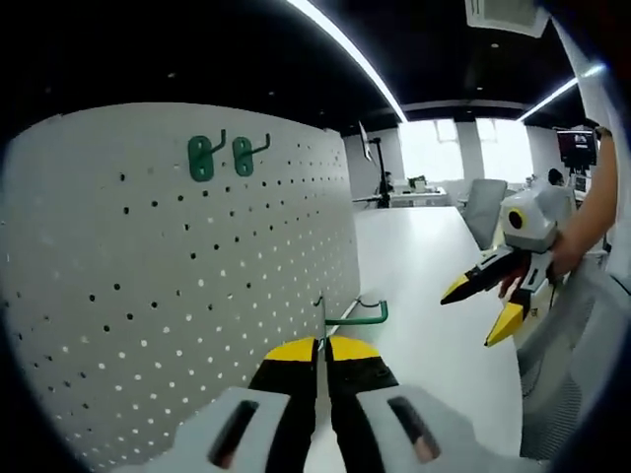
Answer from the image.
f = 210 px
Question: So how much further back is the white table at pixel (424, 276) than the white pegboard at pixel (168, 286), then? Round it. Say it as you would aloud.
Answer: thirty-nine centimetres

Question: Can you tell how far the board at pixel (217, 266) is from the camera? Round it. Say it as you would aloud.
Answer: eighteen centimetres

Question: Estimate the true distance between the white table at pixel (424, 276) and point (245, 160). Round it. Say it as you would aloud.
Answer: fifty-four centimetres

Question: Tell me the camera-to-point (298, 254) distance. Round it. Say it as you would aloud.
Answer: twenty-nine centimetres

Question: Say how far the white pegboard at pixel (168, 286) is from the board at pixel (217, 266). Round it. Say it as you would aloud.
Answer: five centimetres

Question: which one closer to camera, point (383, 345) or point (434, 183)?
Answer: point (383, 345)

